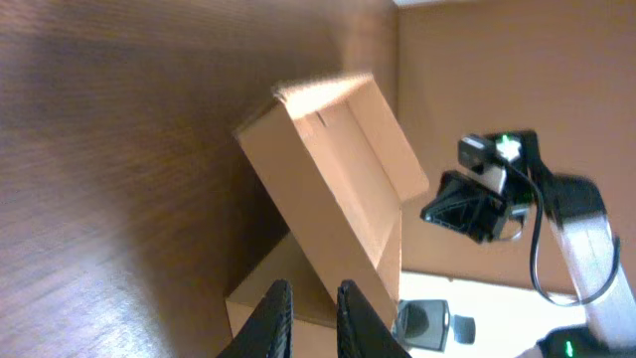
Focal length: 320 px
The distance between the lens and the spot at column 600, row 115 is 76 cm.
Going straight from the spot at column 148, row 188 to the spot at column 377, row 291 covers 14 cm.
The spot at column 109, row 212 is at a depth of 15 cm.
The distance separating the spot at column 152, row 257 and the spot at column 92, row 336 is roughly 4 cm.
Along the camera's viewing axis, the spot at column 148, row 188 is 17 cm out.
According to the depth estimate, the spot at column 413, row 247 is 103 cm from the camera.
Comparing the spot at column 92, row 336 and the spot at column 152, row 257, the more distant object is the spot at column 152, row 257.
